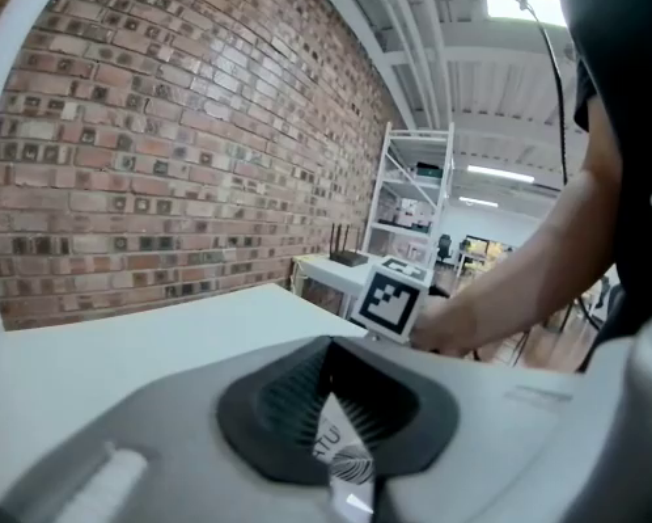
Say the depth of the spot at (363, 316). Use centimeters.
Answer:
21.1 cm
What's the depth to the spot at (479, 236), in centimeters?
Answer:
449.5 cm
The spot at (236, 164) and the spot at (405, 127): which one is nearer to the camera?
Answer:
The spot at (236, 164)
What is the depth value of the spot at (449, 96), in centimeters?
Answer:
150.8 cm
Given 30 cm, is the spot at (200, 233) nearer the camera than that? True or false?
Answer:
False
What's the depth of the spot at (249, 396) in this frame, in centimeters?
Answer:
5.7 cm
